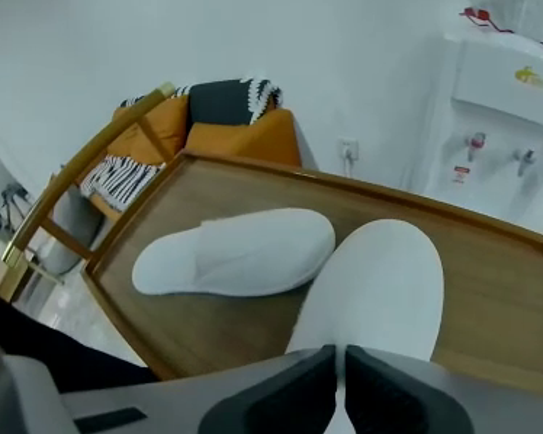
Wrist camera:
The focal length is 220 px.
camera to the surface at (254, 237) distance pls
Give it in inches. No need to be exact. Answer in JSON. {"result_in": 9}
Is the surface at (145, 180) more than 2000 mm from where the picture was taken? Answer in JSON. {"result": false}
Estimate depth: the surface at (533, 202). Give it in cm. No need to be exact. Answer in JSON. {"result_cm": 25}
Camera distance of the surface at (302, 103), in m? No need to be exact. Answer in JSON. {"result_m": 0.82}
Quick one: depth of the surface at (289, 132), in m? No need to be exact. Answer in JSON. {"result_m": 0.91}
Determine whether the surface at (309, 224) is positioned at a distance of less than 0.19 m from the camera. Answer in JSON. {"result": false}
